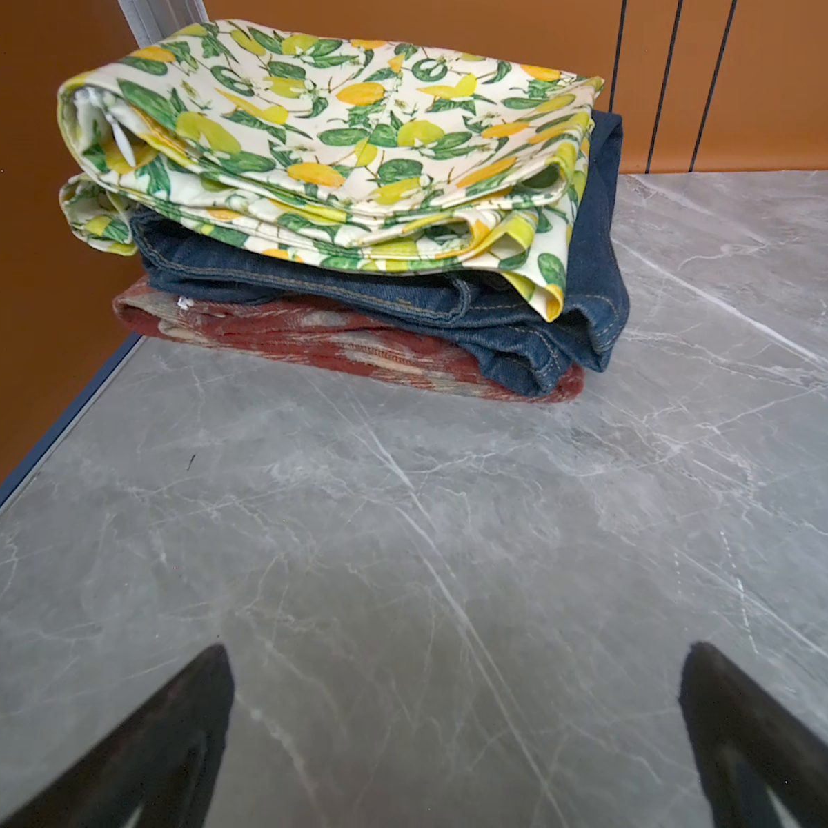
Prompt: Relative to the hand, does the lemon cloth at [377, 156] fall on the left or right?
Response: left

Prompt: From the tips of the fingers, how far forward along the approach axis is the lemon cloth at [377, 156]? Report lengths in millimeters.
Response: approximately 170 mm

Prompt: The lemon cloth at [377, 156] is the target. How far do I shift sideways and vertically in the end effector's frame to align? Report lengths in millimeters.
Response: 34 mm to the left; 88 mm up

